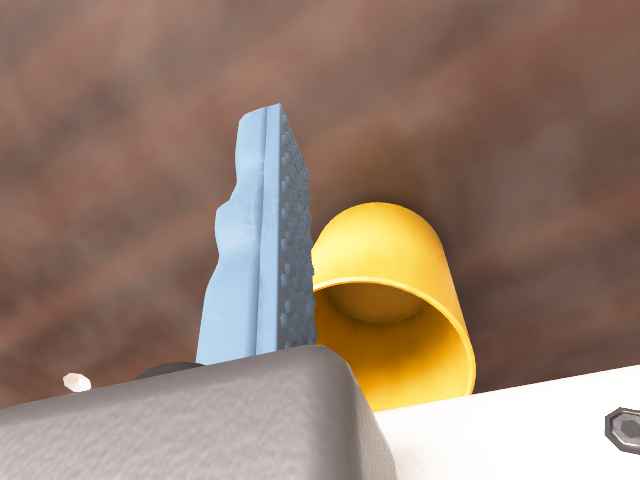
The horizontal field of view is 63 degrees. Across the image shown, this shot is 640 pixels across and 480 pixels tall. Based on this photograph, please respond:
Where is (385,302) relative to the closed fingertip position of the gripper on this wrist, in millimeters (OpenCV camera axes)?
(36, 56, 108)

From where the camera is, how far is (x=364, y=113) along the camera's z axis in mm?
217

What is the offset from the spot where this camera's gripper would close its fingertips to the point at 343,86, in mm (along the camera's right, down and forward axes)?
(15, -36, 80)

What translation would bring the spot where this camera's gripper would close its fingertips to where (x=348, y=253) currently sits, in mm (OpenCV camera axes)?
(15, 31, 43)

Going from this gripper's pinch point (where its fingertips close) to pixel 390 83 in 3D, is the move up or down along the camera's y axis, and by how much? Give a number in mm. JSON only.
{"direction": "up", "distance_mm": 36}

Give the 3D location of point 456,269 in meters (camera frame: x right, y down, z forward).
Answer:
(0.063, 0.014, 0.240)

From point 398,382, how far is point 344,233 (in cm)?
6.4

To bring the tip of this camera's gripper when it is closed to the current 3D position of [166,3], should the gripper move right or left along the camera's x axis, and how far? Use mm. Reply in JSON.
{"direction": "left", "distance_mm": 56}

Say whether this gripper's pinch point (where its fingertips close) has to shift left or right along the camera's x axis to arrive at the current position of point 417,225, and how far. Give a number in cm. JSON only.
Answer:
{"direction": "right", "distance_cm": 4.6}

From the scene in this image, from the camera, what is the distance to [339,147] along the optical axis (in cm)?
22.4

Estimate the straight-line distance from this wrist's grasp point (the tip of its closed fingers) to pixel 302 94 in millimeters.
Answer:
90

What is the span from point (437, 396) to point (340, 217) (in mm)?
83

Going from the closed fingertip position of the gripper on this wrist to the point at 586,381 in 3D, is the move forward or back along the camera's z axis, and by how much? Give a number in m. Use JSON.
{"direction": "back", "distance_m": 0.082}

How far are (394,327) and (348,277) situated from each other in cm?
9.2

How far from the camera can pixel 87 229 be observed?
26.2 cm

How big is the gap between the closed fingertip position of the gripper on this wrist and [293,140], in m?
0.004

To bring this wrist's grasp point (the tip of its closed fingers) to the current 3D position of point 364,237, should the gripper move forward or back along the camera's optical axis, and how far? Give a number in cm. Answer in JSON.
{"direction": "forward", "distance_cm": 5.5}

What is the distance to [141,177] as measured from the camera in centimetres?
24.5

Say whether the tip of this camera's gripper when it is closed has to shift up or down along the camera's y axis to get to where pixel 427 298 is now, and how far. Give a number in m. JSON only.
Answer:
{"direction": "down", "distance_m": 0.044}

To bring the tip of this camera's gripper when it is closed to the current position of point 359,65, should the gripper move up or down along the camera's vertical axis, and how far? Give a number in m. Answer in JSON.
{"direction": "up", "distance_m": 0.043}
